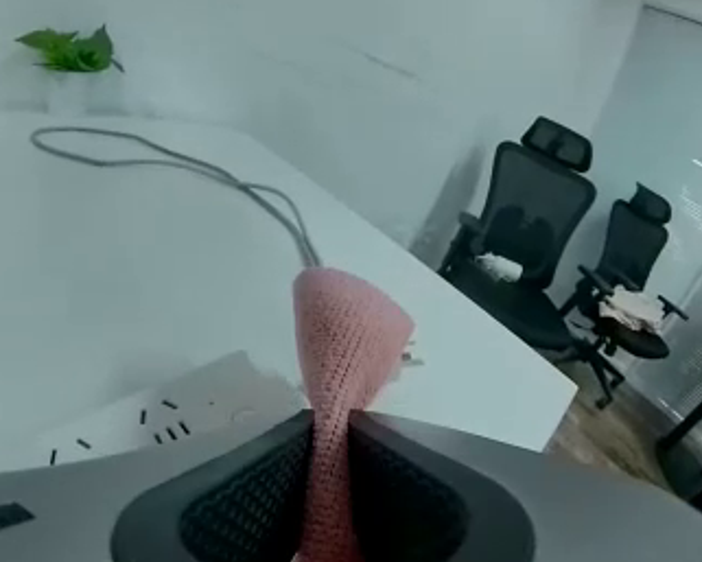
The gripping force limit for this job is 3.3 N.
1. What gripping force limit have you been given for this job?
The gripping force limit is 3.3 N.
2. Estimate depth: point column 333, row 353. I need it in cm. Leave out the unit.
11
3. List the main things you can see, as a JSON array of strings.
["pink knitted item", "grey cord", "white table", "green plant", "office chairs", "small dark pieces"]
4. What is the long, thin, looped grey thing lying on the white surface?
It is a grey cord.
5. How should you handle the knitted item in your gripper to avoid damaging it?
Grip gently and avoid snagging it.
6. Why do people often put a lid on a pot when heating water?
A lid traps heat, so the water boils faster and less energy is wasted.
